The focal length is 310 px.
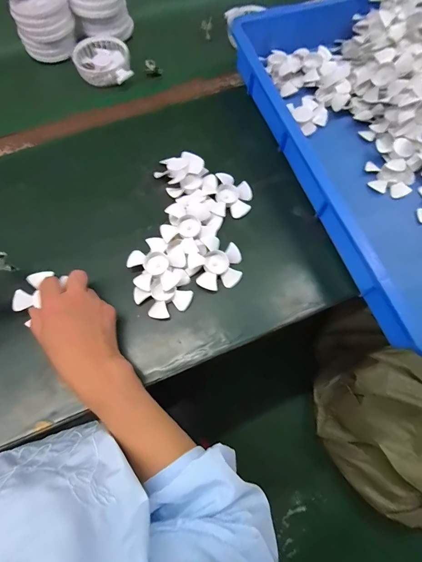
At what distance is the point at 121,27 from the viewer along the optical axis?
543 millimetres

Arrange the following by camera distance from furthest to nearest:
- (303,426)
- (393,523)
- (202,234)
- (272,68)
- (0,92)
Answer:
(303,426) → (393,523) → (0,92) → (272,68) → (202,234)

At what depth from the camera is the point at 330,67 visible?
50.0cm

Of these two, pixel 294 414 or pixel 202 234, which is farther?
pixel 294 414

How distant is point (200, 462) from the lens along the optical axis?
0.296m

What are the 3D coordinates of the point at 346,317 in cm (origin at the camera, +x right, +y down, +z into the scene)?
(44.8, 11.9, 101.7)

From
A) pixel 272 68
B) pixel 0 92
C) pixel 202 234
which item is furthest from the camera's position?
pixel 0 92

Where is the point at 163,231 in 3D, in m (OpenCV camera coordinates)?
(-0.063, -0.066, 0.413)

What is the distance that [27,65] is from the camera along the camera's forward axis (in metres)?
0.546

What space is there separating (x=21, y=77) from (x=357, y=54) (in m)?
0.584

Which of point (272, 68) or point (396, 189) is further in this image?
point (272, 68)

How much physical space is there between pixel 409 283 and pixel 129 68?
21.76 inches

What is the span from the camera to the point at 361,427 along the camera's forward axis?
2.921ft

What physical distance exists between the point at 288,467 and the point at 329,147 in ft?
3.225

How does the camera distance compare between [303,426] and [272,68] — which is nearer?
[272,68]

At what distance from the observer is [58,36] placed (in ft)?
1.719

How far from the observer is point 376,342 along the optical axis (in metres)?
0.950

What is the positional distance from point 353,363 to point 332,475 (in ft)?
1.145

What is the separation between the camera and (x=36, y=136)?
48.9 cm

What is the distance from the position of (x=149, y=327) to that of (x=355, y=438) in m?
0.825

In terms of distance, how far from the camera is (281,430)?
1.083 metres

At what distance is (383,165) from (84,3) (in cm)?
54.4

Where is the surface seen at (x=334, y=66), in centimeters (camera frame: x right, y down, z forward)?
(20.0, -34.8, 49.9)
